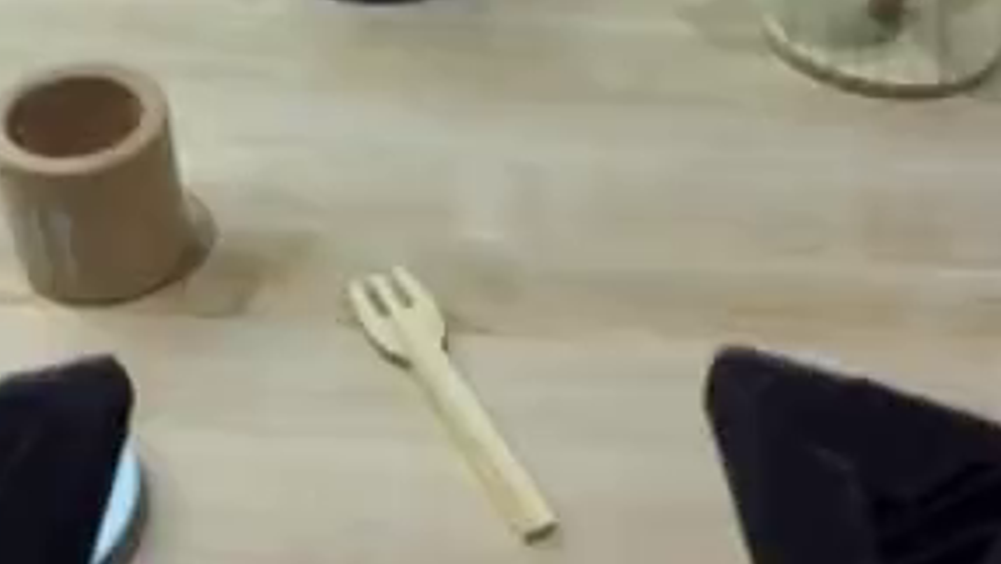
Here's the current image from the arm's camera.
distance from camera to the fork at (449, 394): 0.393 m
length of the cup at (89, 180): 0.078 m
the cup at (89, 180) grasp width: 0.054 m
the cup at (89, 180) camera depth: 0.389 m
